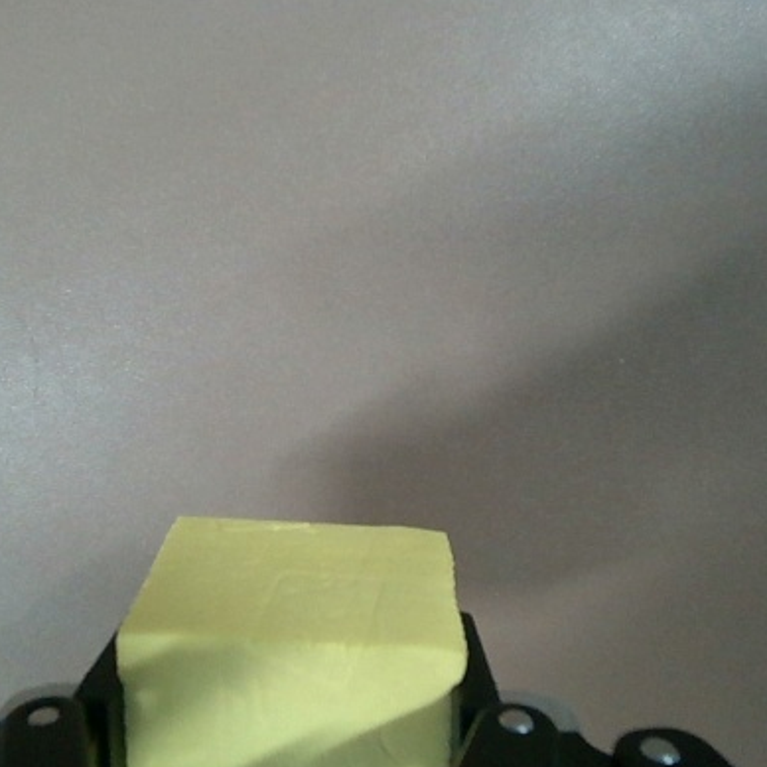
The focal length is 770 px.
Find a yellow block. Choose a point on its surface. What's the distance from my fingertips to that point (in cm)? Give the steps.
Where the fingertips would meet: at (299, 672), depth: about 16.4 cm
Yellow block: at (290, 651), depth: about 12.4 cm
Ahead = object depth - fingertip depth = 12.4 - 16.4 = -4.0 cm
Right of the fingertips: about 0.1 cm
Down from the fingertips: about -1.9 cm
Total distance = sqrt(ahead^2 + right^2 + down^2) = sqrt((-4.0)^2 + 0.1^2 + (-1.9)^2) = 4.4 cm
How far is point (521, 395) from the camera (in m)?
0.256
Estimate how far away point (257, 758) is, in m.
0.126
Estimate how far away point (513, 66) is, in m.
0.244
